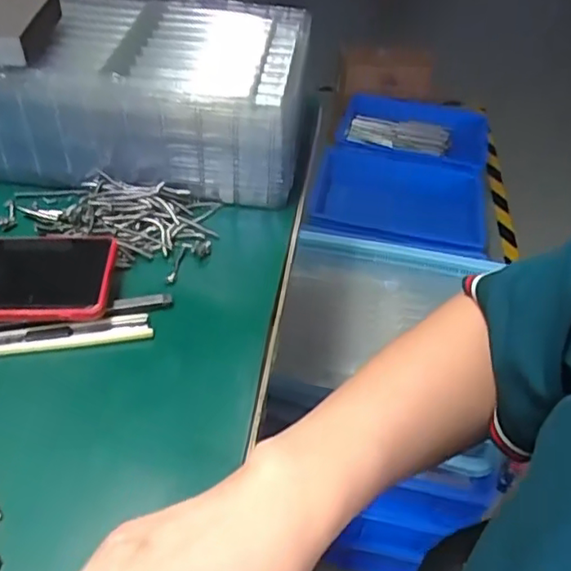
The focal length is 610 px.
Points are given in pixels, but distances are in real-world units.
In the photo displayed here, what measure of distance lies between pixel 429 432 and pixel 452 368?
0.116 ft

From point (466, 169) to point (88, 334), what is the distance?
4.459 feet

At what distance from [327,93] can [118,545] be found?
1939 millimetres

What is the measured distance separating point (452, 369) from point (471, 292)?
5.8 centimetres

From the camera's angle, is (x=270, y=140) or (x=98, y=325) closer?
(x=98, y=325)

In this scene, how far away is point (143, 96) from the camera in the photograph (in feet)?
1.45

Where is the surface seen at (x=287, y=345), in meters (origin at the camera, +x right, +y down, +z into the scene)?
(0.003, 0.077, 0.780)

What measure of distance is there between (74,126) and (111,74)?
5.2 cm

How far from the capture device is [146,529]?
251 mm

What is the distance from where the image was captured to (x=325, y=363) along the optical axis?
30.65 inches

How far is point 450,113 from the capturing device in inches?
67.95

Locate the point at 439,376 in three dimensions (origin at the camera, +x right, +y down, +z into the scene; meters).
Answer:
(0.080, 0.047, 0.318)

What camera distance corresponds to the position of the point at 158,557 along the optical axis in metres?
0.24

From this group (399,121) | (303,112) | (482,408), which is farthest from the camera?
(399,121)

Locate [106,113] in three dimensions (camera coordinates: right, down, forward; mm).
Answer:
(-135, -129, 455)

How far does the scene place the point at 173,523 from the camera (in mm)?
254

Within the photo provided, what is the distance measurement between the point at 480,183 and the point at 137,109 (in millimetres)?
1331

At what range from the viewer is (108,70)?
447 millimetres

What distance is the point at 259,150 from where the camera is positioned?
1.541ft

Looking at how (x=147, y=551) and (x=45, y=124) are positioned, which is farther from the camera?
(x=45, y=124)

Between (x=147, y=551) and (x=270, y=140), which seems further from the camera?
(x=270, y=140)

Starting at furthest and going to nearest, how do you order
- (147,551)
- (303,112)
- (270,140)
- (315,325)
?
(315,325)
(303,112)
(270,140)
(147,551)

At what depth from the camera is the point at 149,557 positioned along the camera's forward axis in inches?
9.36
